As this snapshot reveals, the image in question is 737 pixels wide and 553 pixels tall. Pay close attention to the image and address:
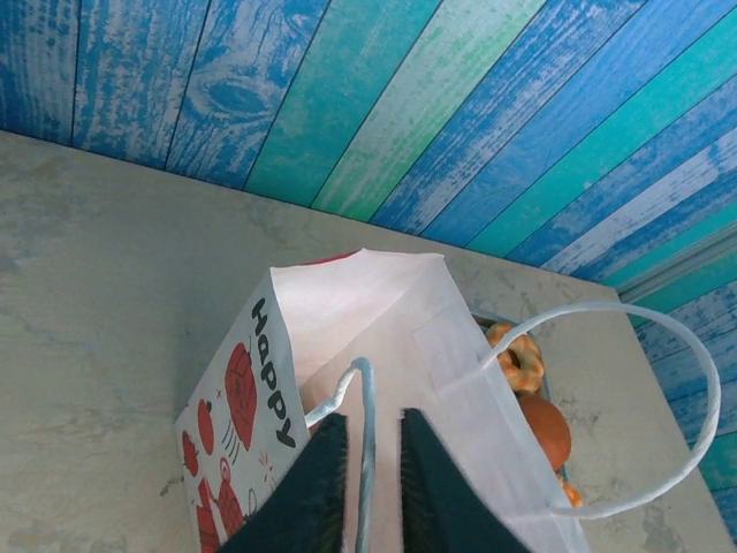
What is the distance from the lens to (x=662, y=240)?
0.845 m

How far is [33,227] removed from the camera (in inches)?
16.15

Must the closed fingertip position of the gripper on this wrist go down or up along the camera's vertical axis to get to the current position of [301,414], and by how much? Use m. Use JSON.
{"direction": "down", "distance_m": 0.021}

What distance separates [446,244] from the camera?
0.755 meters

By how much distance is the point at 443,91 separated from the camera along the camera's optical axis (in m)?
0.506

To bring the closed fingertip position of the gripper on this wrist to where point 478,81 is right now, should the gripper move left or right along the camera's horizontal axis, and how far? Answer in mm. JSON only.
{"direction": "right", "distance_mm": 120}

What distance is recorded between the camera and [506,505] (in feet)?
0.817

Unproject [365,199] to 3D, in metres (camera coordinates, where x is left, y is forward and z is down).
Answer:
(0.007, 0.638, -0.109)

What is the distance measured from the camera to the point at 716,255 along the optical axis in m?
0.843

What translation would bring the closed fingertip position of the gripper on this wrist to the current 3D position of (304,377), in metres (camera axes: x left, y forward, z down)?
(0.055, 0.278, 0.050)

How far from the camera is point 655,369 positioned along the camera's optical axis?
2.999ft

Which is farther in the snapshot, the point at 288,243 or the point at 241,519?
the point at 288,243

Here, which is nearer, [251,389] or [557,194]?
[251,389]

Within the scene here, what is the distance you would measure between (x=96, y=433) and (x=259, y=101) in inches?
13.90

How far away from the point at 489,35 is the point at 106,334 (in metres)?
0.470

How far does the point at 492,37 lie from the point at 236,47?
0.846ft

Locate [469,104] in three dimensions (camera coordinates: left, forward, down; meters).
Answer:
(-0.116, 0.527, -0.203)

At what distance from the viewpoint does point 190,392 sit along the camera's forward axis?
1.340 ft

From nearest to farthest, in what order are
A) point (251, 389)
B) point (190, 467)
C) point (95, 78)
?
1. point (251, 389)
2. point (190, 467)
3. point (95, 78)

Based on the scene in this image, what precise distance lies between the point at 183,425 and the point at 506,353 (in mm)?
429

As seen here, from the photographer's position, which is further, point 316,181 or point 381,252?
point 316,181

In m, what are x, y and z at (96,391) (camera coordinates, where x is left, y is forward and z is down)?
(0.228, 0.370, 0.095)

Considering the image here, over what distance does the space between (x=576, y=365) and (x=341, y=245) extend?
44.4cm

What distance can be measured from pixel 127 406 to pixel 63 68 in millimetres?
320

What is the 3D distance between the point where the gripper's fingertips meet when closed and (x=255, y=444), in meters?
0.153

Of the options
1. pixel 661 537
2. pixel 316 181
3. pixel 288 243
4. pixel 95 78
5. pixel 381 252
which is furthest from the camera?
pixel 661 537

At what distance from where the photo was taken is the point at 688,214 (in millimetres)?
785
